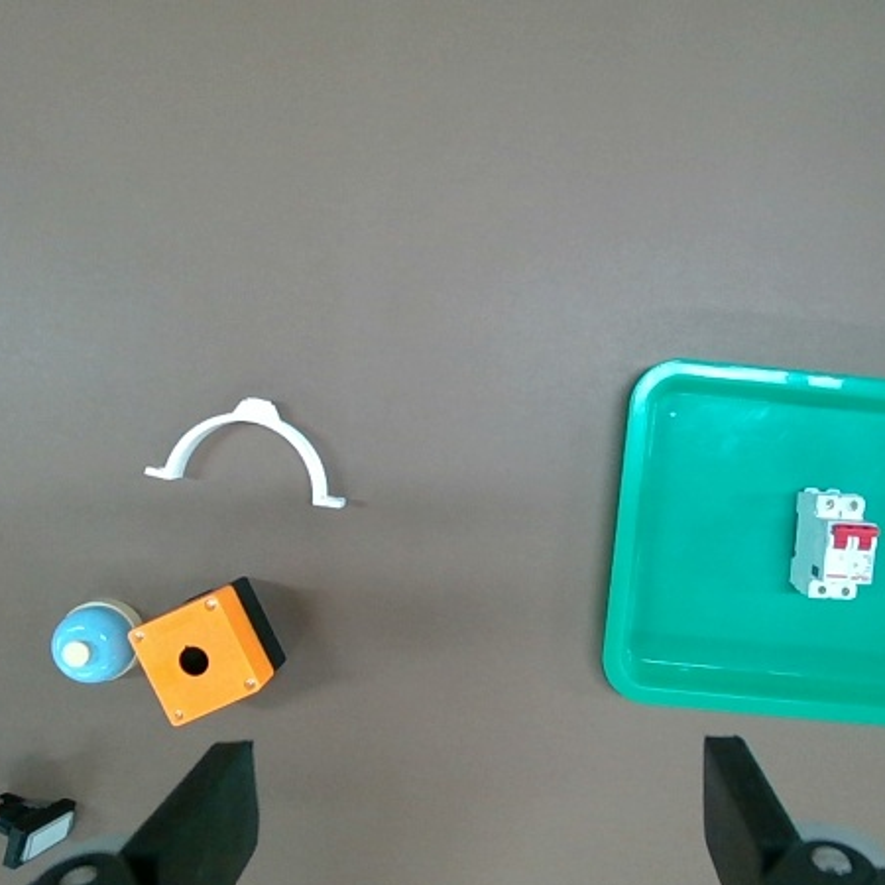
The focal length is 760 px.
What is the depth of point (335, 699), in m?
0.61
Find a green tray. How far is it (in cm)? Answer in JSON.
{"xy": [683, 651], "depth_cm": 60.6}
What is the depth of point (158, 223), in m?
0.58
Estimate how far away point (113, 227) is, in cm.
57.8
